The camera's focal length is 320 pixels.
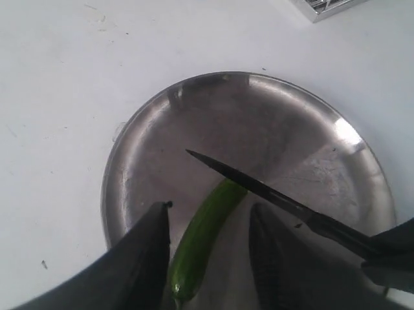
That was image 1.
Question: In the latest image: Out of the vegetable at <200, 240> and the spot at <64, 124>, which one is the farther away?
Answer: spot at <64, 124>

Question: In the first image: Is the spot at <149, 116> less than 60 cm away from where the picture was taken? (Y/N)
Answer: Y

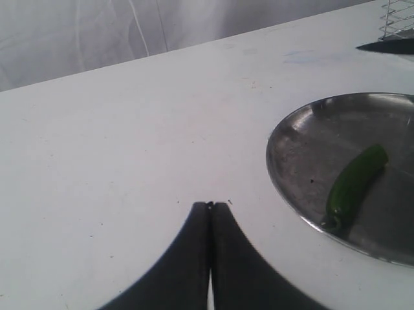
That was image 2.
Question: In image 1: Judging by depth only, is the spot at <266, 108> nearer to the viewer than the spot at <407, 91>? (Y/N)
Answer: Y

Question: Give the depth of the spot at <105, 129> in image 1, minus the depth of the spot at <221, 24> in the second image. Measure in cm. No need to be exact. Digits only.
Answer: -47

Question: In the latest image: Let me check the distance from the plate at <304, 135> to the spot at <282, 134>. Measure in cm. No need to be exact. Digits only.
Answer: 3

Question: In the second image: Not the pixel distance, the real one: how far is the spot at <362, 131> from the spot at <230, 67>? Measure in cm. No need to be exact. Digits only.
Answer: 31

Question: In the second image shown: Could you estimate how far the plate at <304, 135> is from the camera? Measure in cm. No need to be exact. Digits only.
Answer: 39

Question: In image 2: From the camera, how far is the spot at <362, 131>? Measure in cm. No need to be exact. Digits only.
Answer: 38

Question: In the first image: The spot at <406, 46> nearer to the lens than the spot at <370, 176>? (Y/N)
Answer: N

